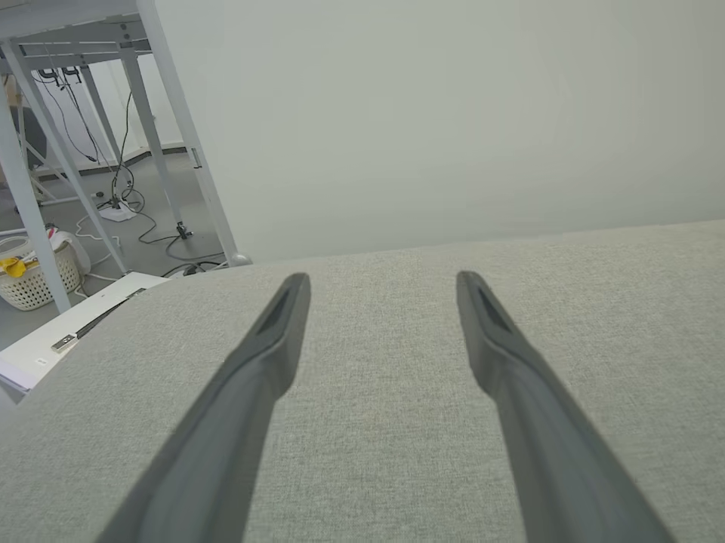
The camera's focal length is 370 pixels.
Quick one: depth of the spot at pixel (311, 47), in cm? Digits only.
43.0
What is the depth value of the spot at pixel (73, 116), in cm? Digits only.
208.3
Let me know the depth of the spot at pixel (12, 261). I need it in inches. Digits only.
40.3
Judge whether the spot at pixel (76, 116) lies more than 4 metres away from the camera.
No.
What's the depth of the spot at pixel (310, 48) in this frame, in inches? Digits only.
16.9
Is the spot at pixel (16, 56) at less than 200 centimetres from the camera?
Yes.
